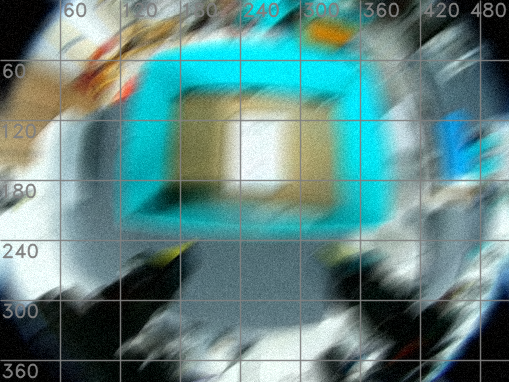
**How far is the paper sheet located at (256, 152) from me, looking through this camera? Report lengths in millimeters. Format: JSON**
{"result_mm": 346}

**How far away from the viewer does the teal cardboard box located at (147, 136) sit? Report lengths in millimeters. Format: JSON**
{"result_mm": 247}

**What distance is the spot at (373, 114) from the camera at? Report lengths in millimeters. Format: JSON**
{"result_mm": 211}

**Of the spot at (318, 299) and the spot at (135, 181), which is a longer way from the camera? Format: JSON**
{"result": "spot at (318, 299)"}

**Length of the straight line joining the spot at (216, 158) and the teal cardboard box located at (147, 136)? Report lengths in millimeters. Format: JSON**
{"result_mm": 152}

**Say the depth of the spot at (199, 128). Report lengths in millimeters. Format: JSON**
{"result_mm": 344}

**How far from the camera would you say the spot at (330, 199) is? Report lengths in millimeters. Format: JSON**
{"result_mm": 341}

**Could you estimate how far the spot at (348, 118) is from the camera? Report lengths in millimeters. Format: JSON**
{"result_mm": 291}

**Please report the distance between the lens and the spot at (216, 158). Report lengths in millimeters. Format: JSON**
{"result_mm": 346}

